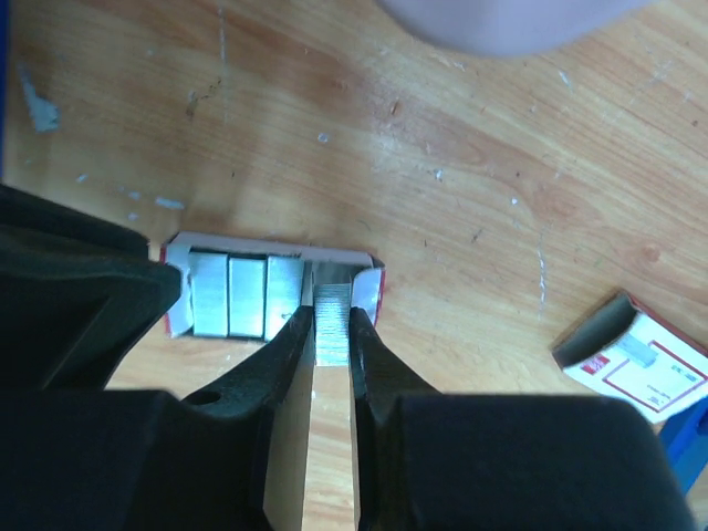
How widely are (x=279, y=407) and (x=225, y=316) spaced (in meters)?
0.09

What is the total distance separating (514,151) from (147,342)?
0.497 feet

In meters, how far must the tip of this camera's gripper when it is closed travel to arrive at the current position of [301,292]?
0.01

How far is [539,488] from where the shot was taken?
29 mm

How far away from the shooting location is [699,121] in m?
0.14

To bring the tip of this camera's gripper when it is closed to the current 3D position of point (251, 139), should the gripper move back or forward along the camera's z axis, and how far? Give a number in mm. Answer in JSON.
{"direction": "back", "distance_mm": 18}

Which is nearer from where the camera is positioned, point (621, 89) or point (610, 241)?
point (621, 89)

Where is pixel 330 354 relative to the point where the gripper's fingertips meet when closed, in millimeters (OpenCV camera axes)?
(-1, 13, 6)

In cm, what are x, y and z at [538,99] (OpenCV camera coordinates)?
(5.8, -5.0, 13.1)

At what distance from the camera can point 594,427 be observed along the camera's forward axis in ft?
0.10

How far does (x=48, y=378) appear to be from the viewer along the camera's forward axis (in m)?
0.09

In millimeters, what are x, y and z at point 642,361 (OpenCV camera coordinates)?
(121, 41, 177)

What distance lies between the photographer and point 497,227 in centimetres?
15.3

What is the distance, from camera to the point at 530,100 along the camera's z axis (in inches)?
5.17

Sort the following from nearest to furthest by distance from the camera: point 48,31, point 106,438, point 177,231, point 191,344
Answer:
point 106,438
point 48,31
point 177,231
point 191,344

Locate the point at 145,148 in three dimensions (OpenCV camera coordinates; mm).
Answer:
(-62, -35, 130)

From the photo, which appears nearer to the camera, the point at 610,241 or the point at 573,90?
the point at 573,90

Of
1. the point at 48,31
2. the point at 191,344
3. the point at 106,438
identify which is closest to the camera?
the point at 106,438

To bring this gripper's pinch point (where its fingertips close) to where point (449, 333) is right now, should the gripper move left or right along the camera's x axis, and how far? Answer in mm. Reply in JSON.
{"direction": "right", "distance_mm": 47}

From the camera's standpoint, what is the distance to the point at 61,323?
0.09 meters

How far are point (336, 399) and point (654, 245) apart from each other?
0.14m

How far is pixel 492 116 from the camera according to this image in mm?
133

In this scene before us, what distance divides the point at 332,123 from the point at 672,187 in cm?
12.2

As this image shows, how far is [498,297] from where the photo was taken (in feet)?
0.56

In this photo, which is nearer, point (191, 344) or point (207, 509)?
point (207, 509)

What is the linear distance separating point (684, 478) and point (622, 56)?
22.0cm

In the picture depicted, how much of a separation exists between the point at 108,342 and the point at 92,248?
0.03 metres
